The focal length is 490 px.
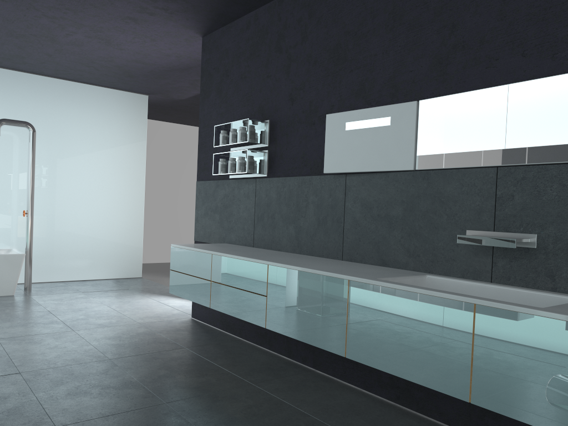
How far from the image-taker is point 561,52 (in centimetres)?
299

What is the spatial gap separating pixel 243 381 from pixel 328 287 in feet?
4.59

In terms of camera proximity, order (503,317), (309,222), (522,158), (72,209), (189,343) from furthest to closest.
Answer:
(72,209) → (189,343) → (309,222) → (522,158) → (503,317)

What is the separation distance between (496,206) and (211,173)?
389cm

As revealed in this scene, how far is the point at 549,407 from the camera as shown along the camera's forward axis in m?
2.29

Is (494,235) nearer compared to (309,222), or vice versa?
(494,235)

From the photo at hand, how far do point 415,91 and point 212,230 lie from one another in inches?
130

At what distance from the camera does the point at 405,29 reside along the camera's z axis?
3.92 m

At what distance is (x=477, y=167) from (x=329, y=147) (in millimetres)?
1405

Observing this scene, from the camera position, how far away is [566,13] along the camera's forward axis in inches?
117

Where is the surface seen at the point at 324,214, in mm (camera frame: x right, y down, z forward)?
(377, -82, 4609)

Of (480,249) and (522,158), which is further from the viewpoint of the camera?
(480,249)

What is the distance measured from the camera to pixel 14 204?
28.6 ft

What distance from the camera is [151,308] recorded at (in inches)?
285

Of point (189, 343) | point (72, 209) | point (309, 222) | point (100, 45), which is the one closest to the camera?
point (309, 222)

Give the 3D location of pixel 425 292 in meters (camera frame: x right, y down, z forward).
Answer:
(0.82, 0.40, 2.85)

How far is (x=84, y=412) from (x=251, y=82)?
3.81 metres

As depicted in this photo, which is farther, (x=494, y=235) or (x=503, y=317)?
(x=494, y=235)

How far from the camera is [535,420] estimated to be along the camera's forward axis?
2.34 meters

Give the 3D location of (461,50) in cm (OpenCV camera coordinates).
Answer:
(127, -125, 353)

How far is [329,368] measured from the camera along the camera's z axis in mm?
4540

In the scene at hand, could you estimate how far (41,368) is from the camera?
4418 mm

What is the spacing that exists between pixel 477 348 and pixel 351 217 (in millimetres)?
1929
